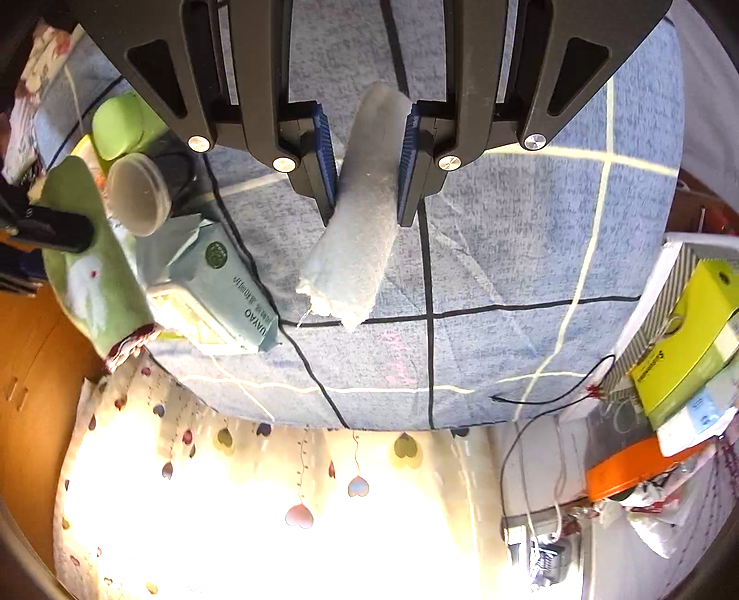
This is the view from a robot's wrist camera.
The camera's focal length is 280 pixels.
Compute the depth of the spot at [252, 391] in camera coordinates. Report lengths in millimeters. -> 455
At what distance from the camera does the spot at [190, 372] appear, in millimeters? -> 445
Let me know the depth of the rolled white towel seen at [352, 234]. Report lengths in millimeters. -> 105
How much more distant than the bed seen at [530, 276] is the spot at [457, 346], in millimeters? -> 74
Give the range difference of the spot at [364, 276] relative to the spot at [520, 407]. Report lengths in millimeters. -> -299
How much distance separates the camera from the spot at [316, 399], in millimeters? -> 426
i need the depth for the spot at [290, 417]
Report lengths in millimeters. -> 507
